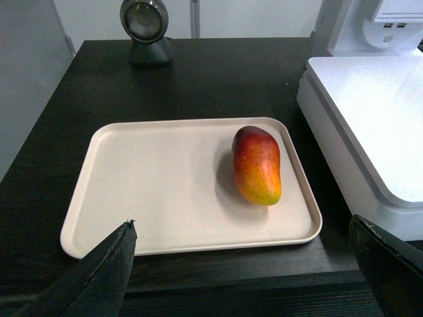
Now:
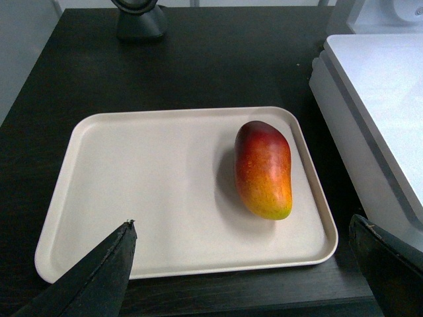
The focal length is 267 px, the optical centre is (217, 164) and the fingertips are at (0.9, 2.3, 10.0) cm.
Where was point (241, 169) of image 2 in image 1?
[237, 162]
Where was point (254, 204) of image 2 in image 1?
[249, 190]
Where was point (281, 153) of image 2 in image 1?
[271, 149]
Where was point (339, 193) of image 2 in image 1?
[323, 186]
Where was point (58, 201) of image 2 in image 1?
[79, 194]
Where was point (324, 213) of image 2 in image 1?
[310, 201]
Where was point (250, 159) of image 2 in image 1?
[244, 154]
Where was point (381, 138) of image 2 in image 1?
[356, 140]
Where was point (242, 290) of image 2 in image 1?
[239, 266]
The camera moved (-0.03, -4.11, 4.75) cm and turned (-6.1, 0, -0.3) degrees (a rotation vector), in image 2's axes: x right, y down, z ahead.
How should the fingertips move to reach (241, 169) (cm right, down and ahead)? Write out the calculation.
In image 1: (237, 162)
Lens distortion: small
Without the rotation = (237, 162) rotated by (6.1, 0, 0.3) degrees = (237, 134)
Disparity in y = 134 - 169 = -35 px
Pixels from centre = 134 - 164 = -30 px
Depth = (focal length · move down - pixels from centre · move ahead) / disparity = (267 · (-4.11) - (-30) · 4.75) / (-35) = (-1097.37 - (-142.5)) / (-35) = -954.87 / (-35) = 27.3 cm
Right of the camera = (x - centre x) · depth / focal length = (241 - 217) · 27.3 / 267 = 2.5 cm
Down from the camera = (y - centre y) · depth / focal length = (169 - 164) · 27.3 / 267 = 0.5 cm
From the fingertips = (right, down, depth) - fingertips = (2.5, 0.5, 27.3) - (0.9, 2.3, 10.0) = (1.6, -1.8, 17.3) cm
Would the fingertips close on that exact spot? no
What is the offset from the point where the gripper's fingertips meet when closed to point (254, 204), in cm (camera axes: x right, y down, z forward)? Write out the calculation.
In image 1: (249, 190)
Lens distortion: small
Without the rotation = (249, 190) rotated by (6.1, 0, 0.3) degrees = (249, 162)
Disparity in y = 162 - 204 = -42 px
Pixels from centre = 162 - 164 = -2 px
Depth = (focal length · move down - pixels from centre · move ahead) / disparity = (267 · (-4.11) - (-2) · 4.75) / (-42) = (-1097.37 - (-9.5)) / (-42) = -1087.87 / (-42) = 25.9 cm
Right of the camera = (x - centre x) · depth / focal length = (254 - 217) · 25.9 / 267 = 3.6 cm
Down from the camera = (y - centre y) · depth / focal length = (204 - 164) · 25.9 / 267 = 3.9 cm
From the fingertips = (right, down, depth) - fingertips = (3.6, 3.9, 25.9) - (0.9, 2.3, 10.0) = (2.7, 1.6, 15.9) cm
Would the fingertips close on that exact spot? no
